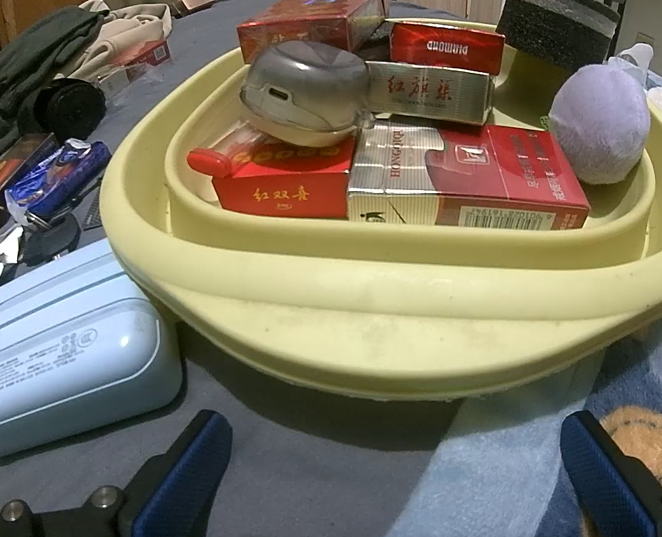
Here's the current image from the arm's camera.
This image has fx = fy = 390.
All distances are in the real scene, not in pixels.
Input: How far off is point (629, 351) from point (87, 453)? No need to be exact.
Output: 20 cm
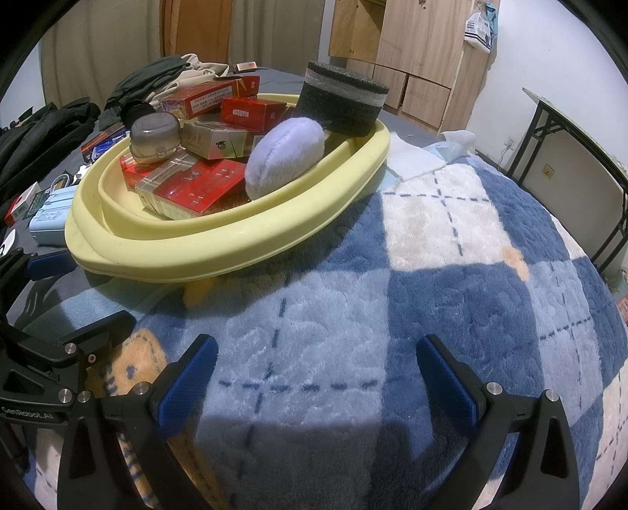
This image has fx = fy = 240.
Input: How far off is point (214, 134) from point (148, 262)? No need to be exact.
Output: 12 cm
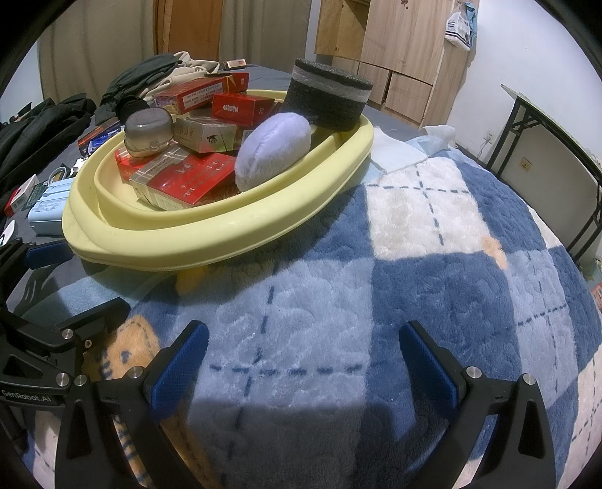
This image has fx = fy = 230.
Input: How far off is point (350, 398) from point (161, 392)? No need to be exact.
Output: 8 cm
